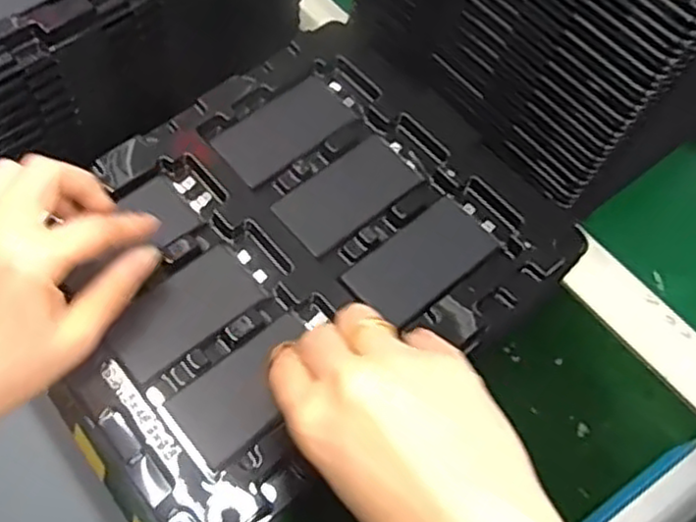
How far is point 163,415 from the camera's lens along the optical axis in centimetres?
34.9

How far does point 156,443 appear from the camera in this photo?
342mm

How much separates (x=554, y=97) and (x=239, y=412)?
254mm

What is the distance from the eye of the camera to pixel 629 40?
0.377 meters

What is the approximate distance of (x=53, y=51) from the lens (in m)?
0.393

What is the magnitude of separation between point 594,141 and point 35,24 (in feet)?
1.061

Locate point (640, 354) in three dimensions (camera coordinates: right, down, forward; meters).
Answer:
(0.176, 0.058, 0.459)

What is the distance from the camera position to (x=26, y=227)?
312 millimetres

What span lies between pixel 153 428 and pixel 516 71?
0.953 feet

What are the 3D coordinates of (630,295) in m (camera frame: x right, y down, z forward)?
(0.177, 0.023, 0.479)

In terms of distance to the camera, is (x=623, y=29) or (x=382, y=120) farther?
(x=382, y=120)

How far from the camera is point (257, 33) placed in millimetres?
500

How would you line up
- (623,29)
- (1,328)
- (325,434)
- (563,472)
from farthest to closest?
1. (563,472)
2. (623,29)
3. (1,328)
4. (325,434)

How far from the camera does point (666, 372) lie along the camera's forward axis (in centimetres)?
45.5

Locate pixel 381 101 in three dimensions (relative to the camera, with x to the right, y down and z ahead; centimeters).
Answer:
(1.9, -9.8, 44.8)

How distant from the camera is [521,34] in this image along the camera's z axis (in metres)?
0.422

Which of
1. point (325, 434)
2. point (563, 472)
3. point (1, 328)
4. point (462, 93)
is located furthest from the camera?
point (462, 93)

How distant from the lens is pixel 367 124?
446 mm

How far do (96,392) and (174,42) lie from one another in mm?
233

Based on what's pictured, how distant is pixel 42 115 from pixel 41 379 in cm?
18.0

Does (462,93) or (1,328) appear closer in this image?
(1,328)

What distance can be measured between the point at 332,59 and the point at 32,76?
0.184 metres

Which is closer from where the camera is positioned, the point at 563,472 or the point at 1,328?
the point at 1,328
